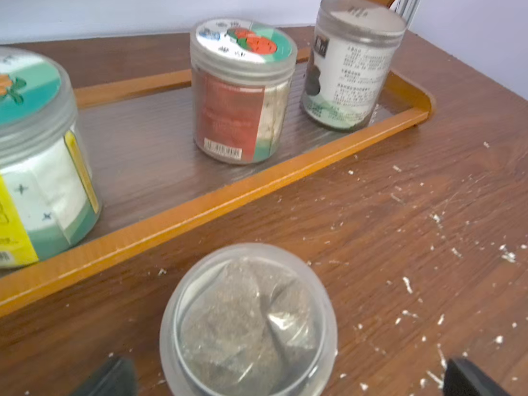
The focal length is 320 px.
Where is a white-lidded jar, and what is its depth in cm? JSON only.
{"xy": [358, 28], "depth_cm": 28.4}
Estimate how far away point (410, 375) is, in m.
0.207
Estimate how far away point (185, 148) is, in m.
0.300
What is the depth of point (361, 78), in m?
0.314
